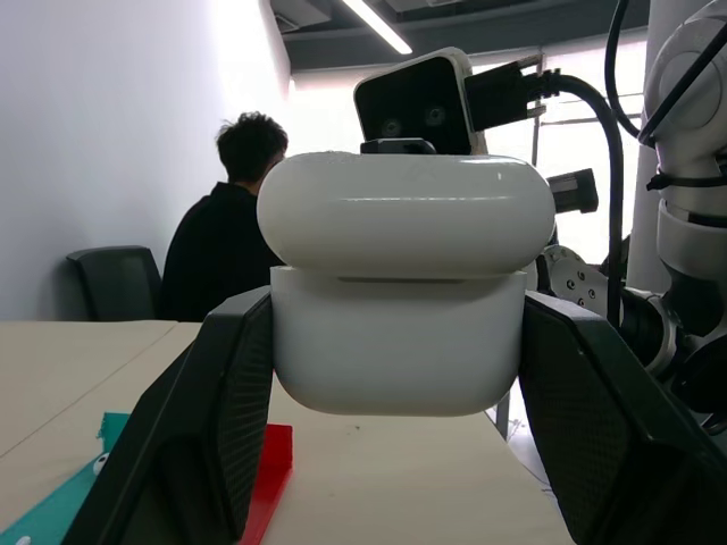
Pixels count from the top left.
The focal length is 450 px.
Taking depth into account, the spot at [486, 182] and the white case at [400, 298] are 3 centimetres apart.
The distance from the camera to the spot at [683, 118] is 25 centimetres.
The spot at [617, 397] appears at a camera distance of 6 centimetres.
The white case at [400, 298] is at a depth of 9 centimetres.
